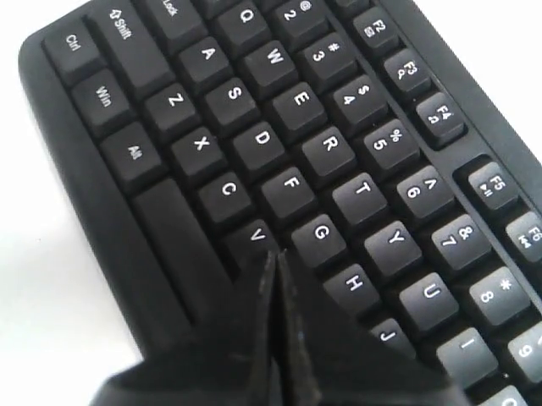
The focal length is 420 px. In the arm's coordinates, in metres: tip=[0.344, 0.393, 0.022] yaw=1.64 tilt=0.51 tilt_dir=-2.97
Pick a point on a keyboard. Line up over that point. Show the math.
Keyboard: at (221, 133)
Going straight down, the gripper lands at: (276, 298)
Error right in the image ~ -0.020 m
Error up in the image ~ 0.055 m
Image right, in the arm's axes = (cos(yaw), sin(yaw)) = (cos(1.64), sin(1.64)) = (-0.069, 0.998)
Image up, in the arm's axes = (-sin(yaw), cos(yaw)) = (-0.998, -0.069)
Move = error right * image right + error up * image up = -0.020 * (-0.069, 0.998) + 0.055 * (-0.998, -0.069) = (-0.054, -0.024) m
Goal = tip + move = (0.344, 0.393) + (-0.054, -0.024) = (0.290, 0.369) m
Distance to move = sqrt((-0.054)**2 + (-0.024)**2) = 0.059 m
Already lined up (within 0.02 m)? 0.059 >= 0.02, so no
